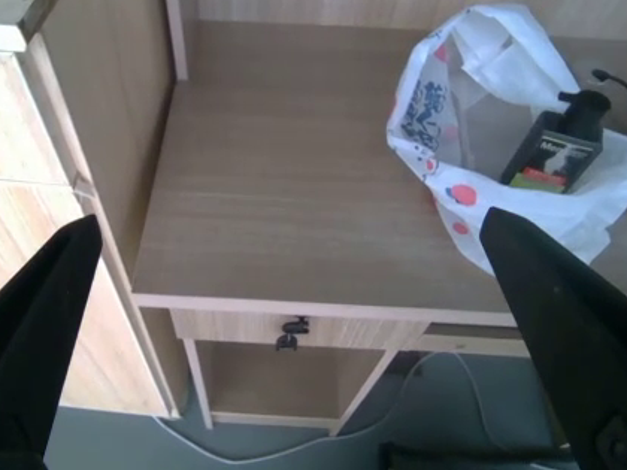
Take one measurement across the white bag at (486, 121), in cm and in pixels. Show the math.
True span ≈ 27.1 cm
Opposite edges: (422, 42), (595, 255)
Span in the image = sqrt((595 - 422)^2 + (255 - 42)^2) = 274 px
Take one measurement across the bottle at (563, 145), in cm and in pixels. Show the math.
True span ≈ 6.7 cm
Opposite edges: (533, 126), (590, 162)
Span in the image = sqrt((590 - 533)^2 + (162 - 126)^2) = 67 px
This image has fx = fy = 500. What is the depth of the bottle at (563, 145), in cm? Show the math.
Depth = focal length * true span / span in the image = 500 * 6.7 / 67 = 50.0 cm
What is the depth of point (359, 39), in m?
0.729
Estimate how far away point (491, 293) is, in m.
0.497
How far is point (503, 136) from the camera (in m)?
0.616
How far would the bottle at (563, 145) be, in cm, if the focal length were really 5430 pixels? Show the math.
Depth = focal length * true span / span in the image = 5430 * 6.7 / 67 = 543.0 cm
